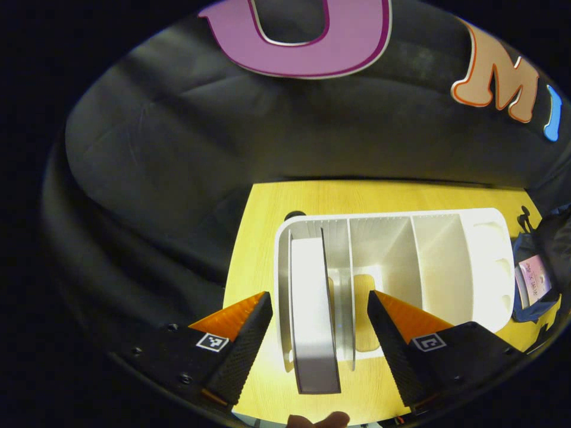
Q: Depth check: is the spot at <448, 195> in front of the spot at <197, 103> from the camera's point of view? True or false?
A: False.
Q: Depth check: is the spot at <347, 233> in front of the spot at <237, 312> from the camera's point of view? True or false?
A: False.
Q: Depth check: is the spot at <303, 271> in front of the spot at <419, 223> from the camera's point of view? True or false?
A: True.
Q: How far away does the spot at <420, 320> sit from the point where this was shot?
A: It's about 0.073 metres away.
